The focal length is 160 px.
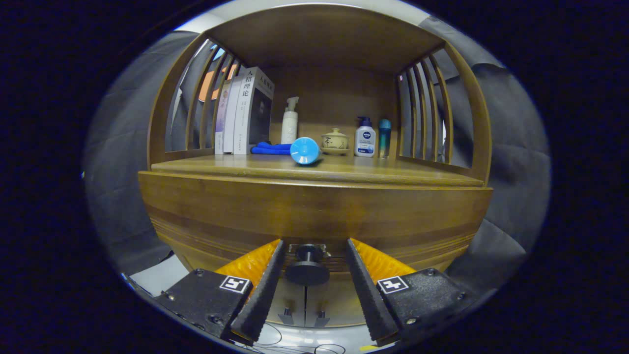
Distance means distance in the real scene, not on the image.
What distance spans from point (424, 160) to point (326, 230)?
0.331 metres

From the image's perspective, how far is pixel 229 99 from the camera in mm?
296

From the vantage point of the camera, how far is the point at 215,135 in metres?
0.325

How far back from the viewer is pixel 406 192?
13.4 cm

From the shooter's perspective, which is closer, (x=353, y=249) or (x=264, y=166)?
(x=353, y=249)

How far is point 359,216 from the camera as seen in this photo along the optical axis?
0.138 m

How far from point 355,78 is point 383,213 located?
0.514 metres

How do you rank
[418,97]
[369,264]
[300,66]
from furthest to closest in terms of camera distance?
[300,66] → [418,97] → [369,264]

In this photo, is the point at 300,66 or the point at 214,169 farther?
the point at 300,66

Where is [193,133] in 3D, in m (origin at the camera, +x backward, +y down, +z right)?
(-0.246, -0.113, -0.272)

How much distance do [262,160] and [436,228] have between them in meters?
0.262

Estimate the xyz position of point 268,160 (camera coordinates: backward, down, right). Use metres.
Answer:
(-0.219, -0.031, -0.073)

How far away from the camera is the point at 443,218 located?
142 mm

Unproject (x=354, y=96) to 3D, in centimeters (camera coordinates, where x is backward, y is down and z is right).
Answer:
(-43.7, -30.7, 11.5)

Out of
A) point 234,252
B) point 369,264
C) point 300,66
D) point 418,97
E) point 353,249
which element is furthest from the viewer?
point 300,66

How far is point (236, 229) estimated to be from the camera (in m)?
0.141

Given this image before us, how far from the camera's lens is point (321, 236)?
0.143 m

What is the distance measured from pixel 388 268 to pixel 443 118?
355 millimetres

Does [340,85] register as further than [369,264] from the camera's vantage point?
Yes

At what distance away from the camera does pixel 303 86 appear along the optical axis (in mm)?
429

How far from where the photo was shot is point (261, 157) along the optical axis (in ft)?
0.887

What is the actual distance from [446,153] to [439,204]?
0.640 ft

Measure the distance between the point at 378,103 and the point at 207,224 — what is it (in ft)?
1.846
